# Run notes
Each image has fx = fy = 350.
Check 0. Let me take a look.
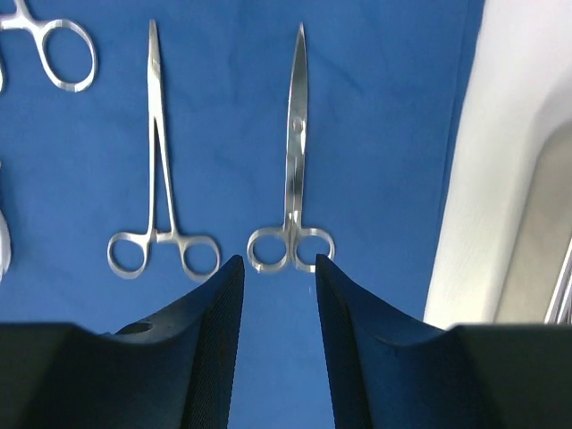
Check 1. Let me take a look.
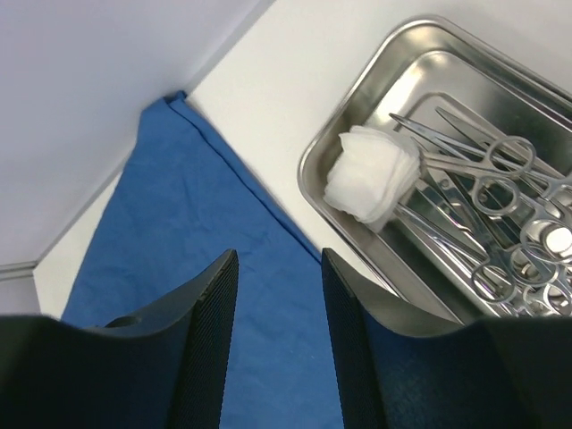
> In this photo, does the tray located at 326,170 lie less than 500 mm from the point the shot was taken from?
yes
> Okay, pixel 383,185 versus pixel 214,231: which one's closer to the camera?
pixel 383,185
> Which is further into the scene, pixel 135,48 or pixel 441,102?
pixel 135,48
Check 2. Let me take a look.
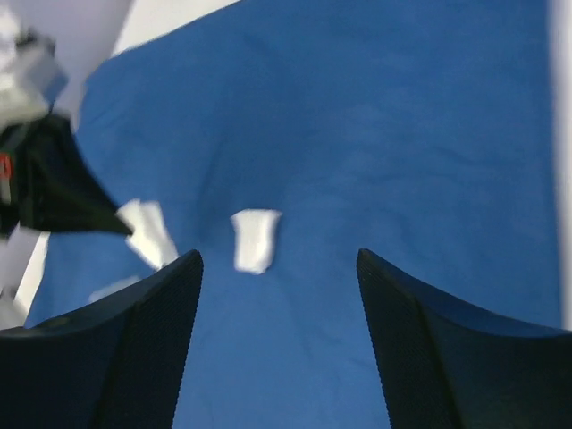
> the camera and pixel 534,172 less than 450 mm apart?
yes
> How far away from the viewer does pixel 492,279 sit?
271 mm
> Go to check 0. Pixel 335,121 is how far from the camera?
187 mm
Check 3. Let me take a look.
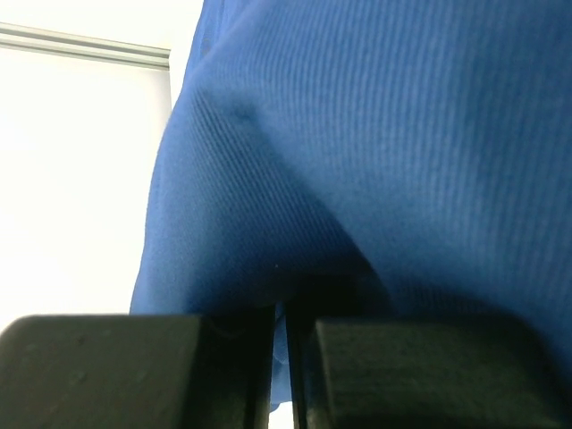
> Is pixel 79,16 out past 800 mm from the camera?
no
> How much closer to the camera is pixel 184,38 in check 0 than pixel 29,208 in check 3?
413 mm
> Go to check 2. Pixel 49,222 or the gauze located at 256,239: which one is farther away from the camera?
the gauze located at 256,239
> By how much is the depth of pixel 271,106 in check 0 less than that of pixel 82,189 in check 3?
439 mm
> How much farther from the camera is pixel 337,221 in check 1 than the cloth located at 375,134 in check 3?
223 mm
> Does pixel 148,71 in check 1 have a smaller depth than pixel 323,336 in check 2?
no
